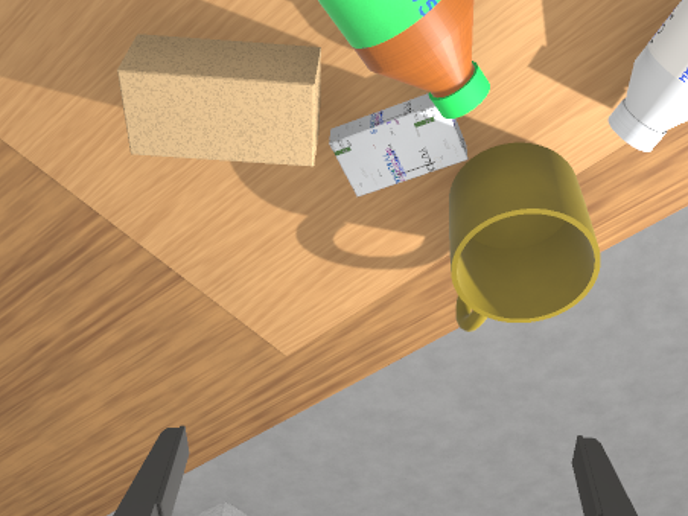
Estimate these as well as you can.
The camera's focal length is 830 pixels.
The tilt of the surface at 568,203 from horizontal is 89°.
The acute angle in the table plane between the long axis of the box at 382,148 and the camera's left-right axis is 25°.
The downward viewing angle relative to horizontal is 51°.
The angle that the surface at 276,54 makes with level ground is 90°.
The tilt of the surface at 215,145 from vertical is 90°.
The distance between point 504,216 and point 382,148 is 0.085 m.
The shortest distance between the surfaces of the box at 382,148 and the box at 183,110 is 0.007 m.
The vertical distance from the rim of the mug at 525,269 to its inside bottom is 0.066 m.
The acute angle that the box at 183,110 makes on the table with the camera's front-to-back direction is 88°.
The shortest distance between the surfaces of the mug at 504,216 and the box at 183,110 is 0.088 m.
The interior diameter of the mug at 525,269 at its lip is 0.078 m.
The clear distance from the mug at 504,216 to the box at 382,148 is 0.009 m.
